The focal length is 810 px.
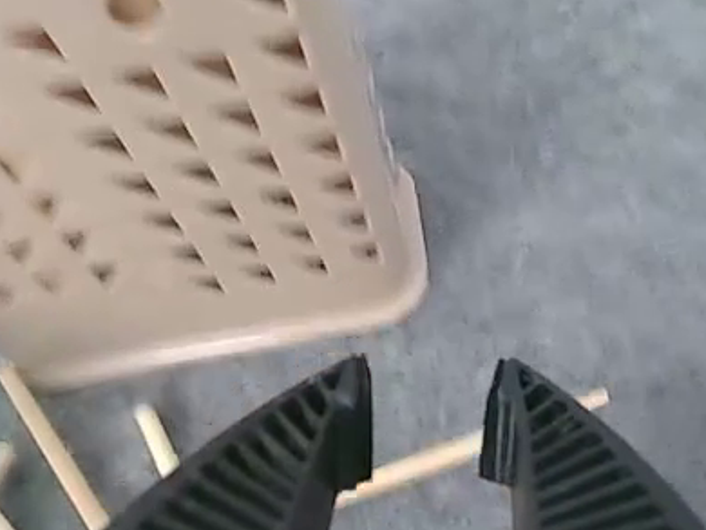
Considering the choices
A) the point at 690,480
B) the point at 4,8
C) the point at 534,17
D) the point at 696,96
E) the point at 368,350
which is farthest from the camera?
the point at 534,17

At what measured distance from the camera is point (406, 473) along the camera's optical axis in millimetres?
230

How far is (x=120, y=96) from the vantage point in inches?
7.06

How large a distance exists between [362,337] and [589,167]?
9.8cm

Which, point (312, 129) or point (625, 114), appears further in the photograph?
point (625, 114)

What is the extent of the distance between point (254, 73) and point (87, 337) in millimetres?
120

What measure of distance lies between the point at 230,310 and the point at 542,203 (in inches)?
4.24

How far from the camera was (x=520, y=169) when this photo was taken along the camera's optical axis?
28.2cm

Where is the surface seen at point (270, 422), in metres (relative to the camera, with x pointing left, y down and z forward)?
(0.011, 0.021, 0.110)

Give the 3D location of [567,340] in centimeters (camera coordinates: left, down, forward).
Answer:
(-6.4, 2.3, 24.0)

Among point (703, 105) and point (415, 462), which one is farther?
point (703, 105)

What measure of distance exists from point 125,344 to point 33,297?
0.035 meters

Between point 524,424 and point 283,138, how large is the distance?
0.348 ft

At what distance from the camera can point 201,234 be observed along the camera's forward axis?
0.724 feet

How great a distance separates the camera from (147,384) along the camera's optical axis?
268 mm

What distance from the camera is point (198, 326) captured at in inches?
10.24

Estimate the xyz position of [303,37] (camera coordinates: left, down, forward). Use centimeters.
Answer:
(1.1, -4.8, 17.2)

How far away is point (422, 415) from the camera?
0.239m

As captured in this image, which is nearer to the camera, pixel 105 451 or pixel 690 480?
pixel 690 480

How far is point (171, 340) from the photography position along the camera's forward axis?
0.265m

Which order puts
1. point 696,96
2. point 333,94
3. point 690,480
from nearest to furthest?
point 333,94
point 690,480
point 696,96

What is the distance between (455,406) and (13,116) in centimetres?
13.8

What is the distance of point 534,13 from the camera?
0.331 metres
